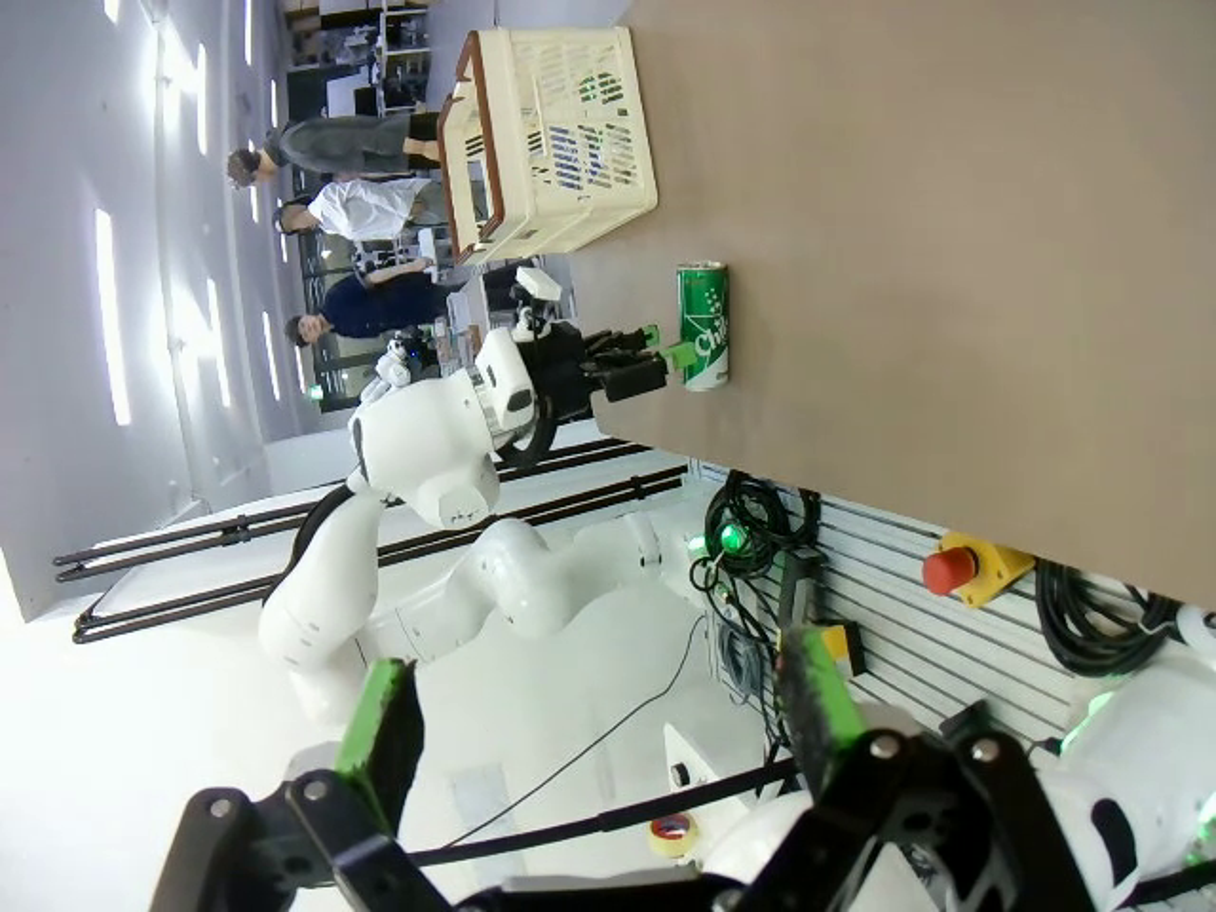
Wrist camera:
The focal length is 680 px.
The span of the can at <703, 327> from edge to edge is 5 centimeters.
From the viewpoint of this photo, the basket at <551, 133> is 74 centimeters away.
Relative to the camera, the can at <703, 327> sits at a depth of 71 centimeters.
